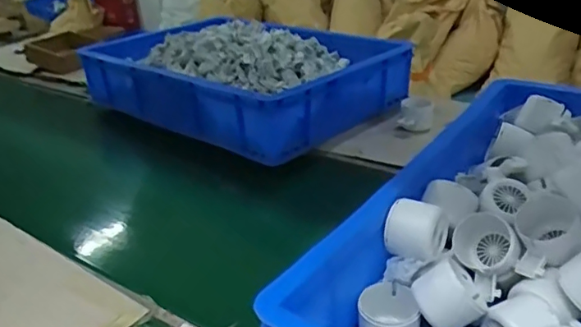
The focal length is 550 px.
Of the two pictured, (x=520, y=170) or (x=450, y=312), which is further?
(x=520, y=170)

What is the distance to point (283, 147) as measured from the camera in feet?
2.888

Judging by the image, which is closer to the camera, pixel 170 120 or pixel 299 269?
pixel 299 269

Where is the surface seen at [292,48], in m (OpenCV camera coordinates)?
(0.004, -0.219, 1.055)

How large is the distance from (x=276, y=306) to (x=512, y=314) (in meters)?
0.223

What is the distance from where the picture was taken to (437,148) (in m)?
0.666

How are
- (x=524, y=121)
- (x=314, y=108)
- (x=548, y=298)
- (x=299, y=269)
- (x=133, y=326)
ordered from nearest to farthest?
1. (x=299, y=269)
2. (x=548, y=298)
3. (x=133, y=326)
4. (x=524, y=121)
5. (x=314, y=108)

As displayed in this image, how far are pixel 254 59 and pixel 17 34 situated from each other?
88.6 centimetres

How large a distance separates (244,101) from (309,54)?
0.276 metres

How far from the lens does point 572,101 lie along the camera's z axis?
0.755m

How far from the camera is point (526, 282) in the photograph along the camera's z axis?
0.530 m

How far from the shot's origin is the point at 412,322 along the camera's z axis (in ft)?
1.671

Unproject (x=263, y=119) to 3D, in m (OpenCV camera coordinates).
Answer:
(-0.041, -0.067, 0.848)

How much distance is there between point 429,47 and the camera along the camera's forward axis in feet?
8.370

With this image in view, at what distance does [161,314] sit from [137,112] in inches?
21.84

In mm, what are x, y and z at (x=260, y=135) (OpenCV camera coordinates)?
(-47, -44, 871)

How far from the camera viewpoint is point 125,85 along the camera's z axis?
39.88 inches

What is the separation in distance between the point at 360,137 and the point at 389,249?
1.386ft

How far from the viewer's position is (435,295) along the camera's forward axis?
19.64 inches

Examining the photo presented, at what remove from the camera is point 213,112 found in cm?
92.0

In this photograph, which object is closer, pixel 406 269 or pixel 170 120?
pixel 406 269

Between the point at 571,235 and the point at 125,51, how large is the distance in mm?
901

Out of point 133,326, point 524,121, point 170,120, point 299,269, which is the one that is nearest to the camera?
point 299,269
